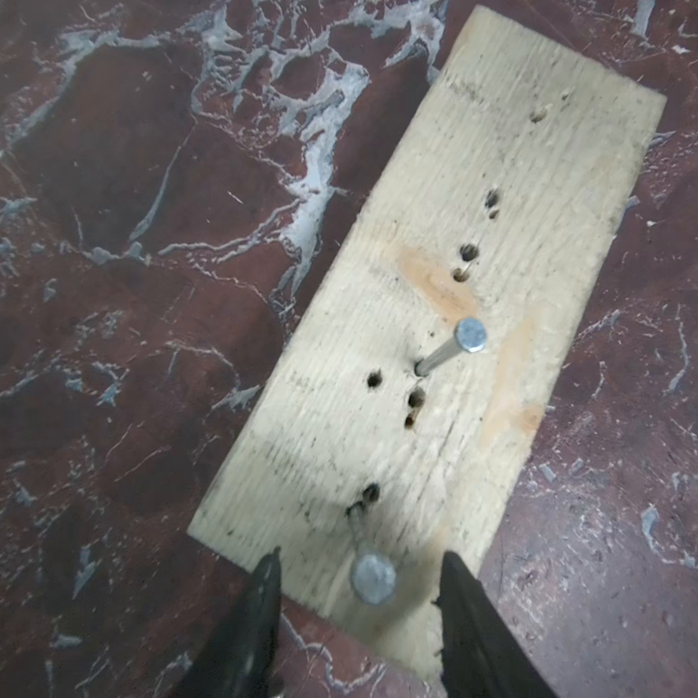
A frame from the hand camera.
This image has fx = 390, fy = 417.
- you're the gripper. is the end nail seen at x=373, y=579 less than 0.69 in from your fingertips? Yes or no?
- No
